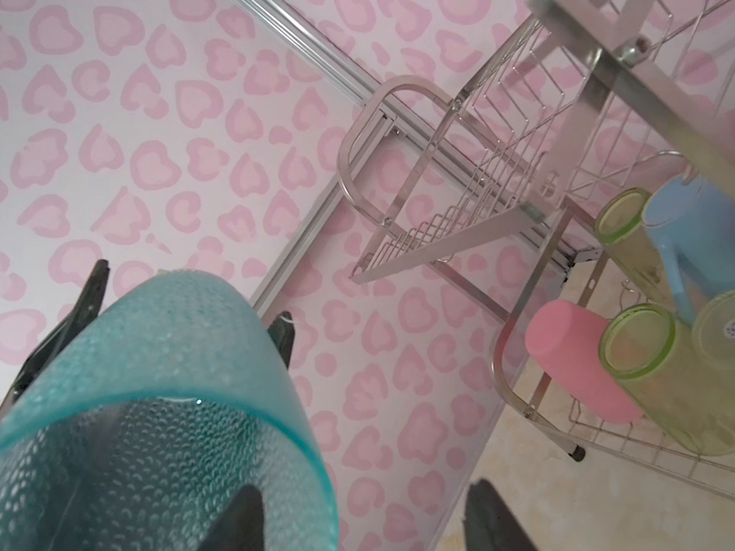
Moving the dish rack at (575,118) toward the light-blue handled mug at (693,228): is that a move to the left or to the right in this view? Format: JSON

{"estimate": "right"}

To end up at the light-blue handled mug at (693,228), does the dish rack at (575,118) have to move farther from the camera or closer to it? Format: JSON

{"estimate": "farther"}

